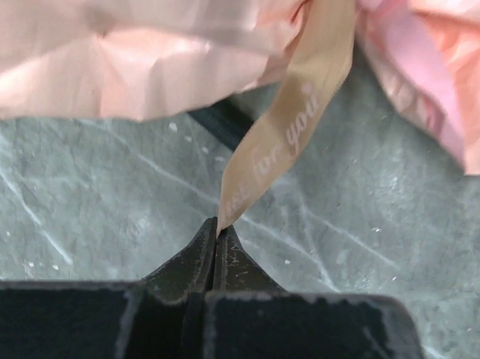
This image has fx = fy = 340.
Is the pointing axis of your fingers within 2 centimeters of the tan ribbon? Yes or no?
No
Quick check: fingertips to the tan ribbon, along the approach axis, how far?
1.1 centimeters
